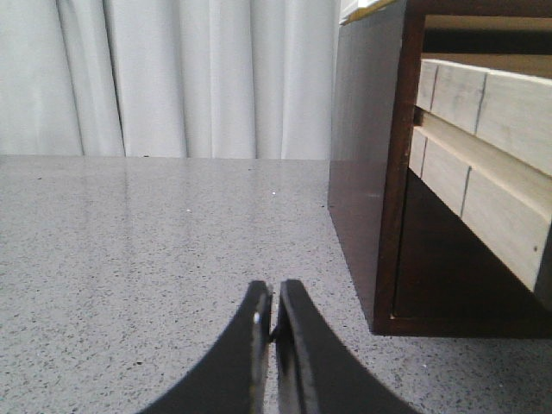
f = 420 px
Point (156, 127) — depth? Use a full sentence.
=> Seen from the camera, point (156, 127) lies at a depth of 72.1 centimeters.
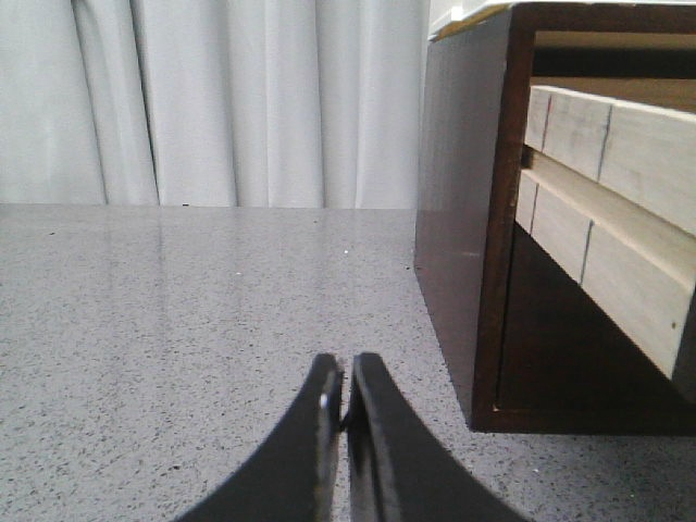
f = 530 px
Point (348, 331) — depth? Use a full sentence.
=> Seen from the camera, point (348, 331) lies at a depth of 39.6 centimeters.
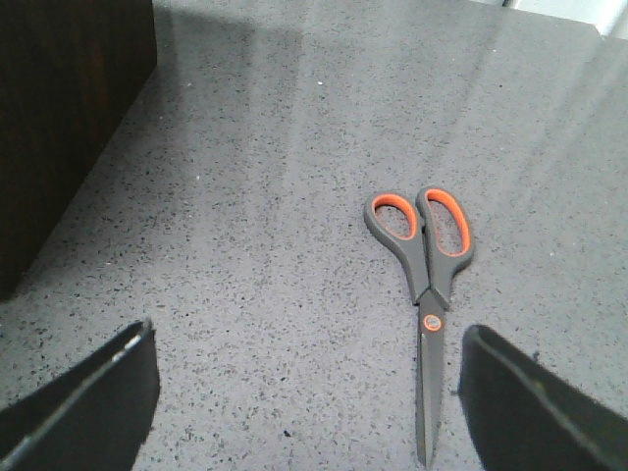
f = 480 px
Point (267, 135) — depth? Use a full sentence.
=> Seen from the camera, point (267, 135) lies at a depth of 39.3 centimeters.
